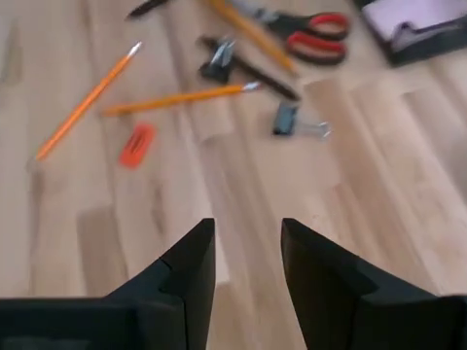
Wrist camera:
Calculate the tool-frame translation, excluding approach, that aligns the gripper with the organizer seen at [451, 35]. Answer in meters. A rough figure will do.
The gripper should go 0.22m right and 0.08m up.
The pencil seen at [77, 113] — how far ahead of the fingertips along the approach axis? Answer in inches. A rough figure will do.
10in in the pointing direction.
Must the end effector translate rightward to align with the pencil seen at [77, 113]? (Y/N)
N.
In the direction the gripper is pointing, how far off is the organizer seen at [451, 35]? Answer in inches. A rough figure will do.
Close to 10in.
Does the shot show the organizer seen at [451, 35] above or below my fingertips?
The organizer seen at [451, 35] appears above the fingertips in the shot.
